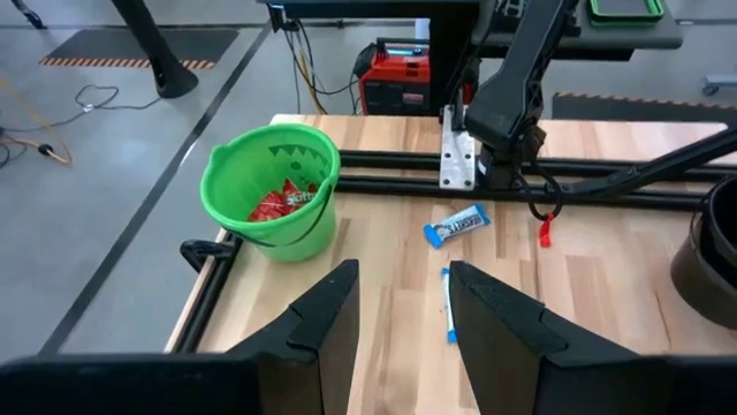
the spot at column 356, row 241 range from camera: 528 mm
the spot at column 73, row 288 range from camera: 1542 mm
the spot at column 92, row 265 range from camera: 1601 mm
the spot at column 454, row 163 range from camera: 566 mm
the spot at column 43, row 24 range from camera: 3125 mm
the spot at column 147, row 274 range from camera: 1538 mm
